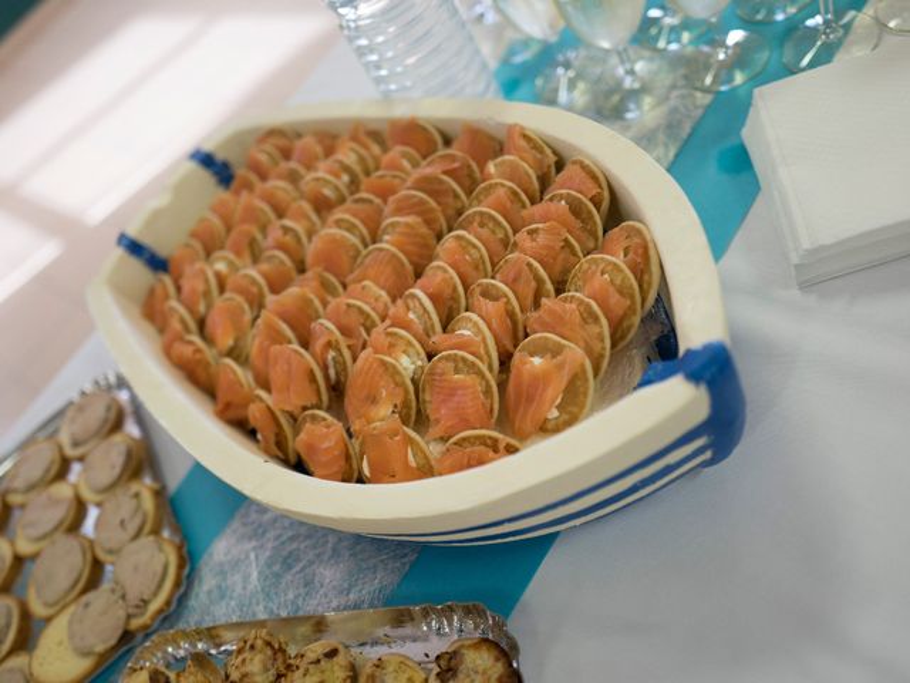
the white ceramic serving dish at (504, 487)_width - 235 mm.
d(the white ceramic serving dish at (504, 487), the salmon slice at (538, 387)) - 69 mm.
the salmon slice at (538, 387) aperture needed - 32 mm.
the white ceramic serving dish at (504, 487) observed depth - 655 mm.
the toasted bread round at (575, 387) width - 52 mm.
